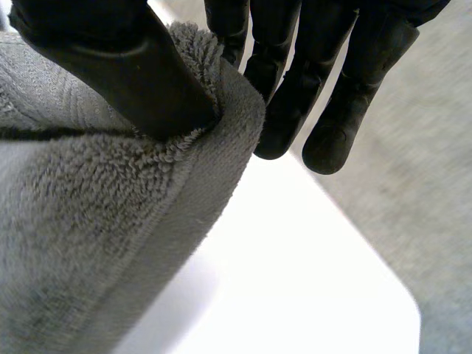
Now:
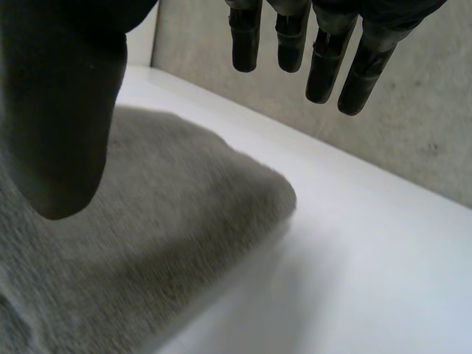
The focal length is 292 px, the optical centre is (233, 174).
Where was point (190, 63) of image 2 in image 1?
out of view
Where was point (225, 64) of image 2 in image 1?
out of view
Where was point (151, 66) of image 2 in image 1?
out of view
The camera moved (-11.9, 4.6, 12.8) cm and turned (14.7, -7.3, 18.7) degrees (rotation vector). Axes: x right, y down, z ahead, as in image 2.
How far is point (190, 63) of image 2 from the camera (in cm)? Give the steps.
Same point in image 1: out of view, so can't triangulate
Depth ≈ 81.6 cm
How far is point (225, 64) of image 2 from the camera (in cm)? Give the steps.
Same point in image 1: out of view, so can't triangulate
Depth ≈ 75.0 cm
